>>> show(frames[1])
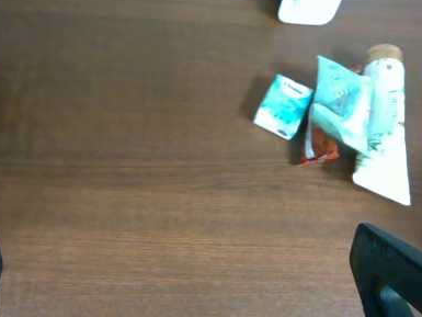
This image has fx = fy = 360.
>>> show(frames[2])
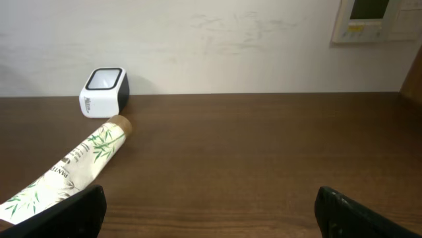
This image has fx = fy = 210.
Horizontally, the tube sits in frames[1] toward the right.
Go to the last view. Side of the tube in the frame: left.
